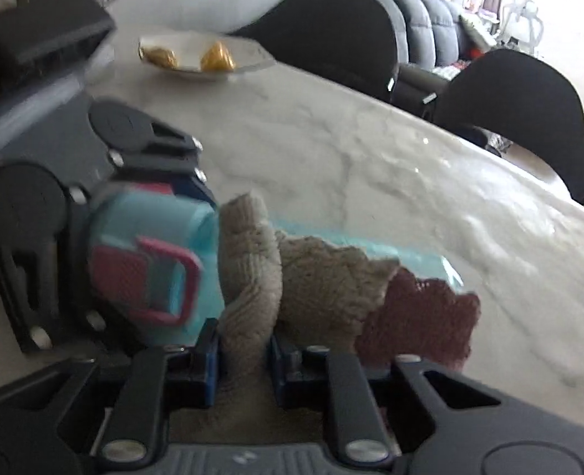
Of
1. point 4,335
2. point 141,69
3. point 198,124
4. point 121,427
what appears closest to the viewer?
point 121,427

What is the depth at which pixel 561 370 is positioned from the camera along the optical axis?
0.222 metres

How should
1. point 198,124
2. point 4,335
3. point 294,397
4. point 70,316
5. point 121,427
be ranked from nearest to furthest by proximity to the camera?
point 121,427 < point 294,397 < point 70,316 < point 4,335 < point 198,124

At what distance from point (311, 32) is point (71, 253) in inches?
41.96

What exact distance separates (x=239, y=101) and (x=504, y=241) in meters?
0.306

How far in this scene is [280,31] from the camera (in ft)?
3.472

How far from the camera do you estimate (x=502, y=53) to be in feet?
2.879

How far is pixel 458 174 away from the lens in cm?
39.5

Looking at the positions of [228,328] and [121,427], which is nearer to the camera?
[121,427]

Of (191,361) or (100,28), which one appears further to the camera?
(100,28)

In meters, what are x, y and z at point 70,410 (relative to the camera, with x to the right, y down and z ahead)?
(-0.038, 0.031, 0.060)

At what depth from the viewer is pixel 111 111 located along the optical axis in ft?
0.681

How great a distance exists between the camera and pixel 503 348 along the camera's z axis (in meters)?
0.230

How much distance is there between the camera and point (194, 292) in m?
0.161

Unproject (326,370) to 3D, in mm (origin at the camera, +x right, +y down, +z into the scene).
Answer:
(8, 29, 85)

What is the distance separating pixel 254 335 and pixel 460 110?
979 mm

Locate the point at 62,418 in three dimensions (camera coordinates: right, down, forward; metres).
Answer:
(-0.038, 0.031, 0.057)

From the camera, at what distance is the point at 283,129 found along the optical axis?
39.4 centimetres

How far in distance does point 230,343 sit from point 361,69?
1033 mm

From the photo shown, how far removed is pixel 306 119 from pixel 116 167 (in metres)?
0.267

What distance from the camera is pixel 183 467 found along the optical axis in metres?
0.052

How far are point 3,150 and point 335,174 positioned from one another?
0.854ft

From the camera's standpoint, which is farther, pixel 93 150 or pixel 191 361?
pixel 93 150
